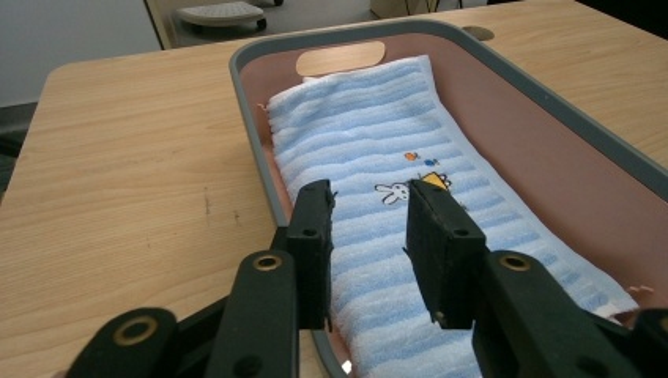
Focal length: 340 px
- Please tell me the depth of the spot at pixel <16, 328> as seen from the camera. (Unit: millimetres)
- 203 mm
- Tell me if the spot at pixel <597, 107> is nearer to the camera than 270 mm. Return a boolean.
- false
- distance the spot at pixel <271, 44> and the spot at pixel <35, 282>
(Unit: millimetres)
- 233 mm
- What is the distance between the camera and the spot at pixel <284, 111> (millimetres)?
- 284 mm
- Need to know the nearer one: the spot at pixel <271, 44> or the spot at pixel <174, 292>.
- the spot at pixel <174, 292>
